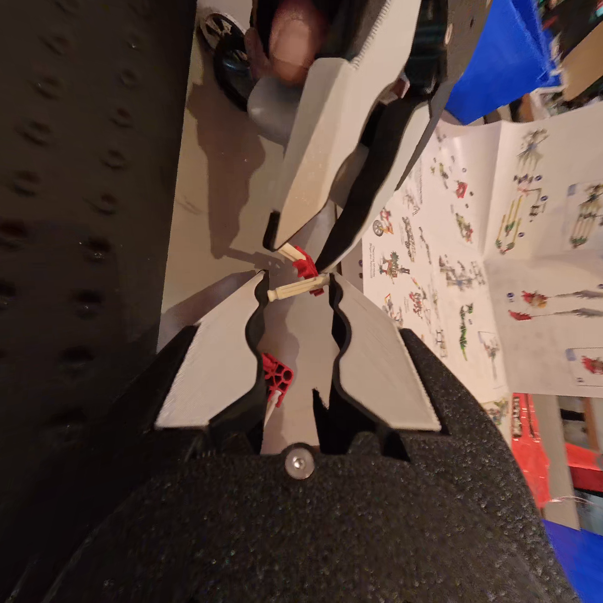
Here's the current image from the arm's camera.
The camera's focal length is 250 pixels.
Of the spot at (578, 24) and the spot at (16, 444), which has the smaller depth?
spot at (16, 444)

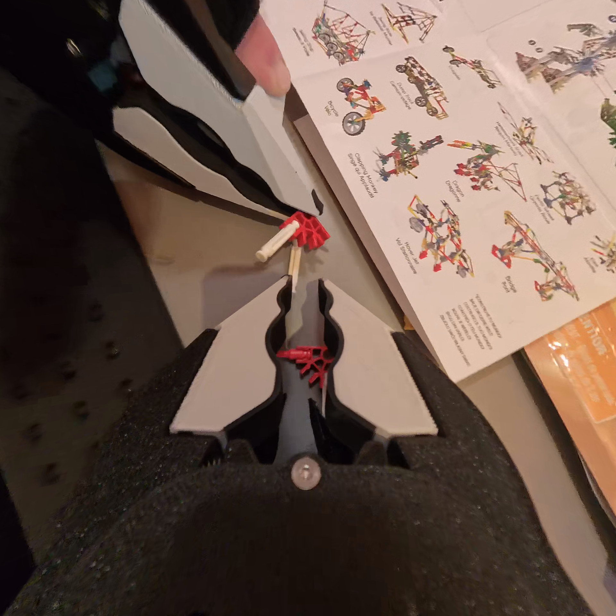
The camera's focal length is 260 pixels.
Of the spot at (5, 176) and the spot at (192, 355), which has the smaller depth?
spot at (192, 355)

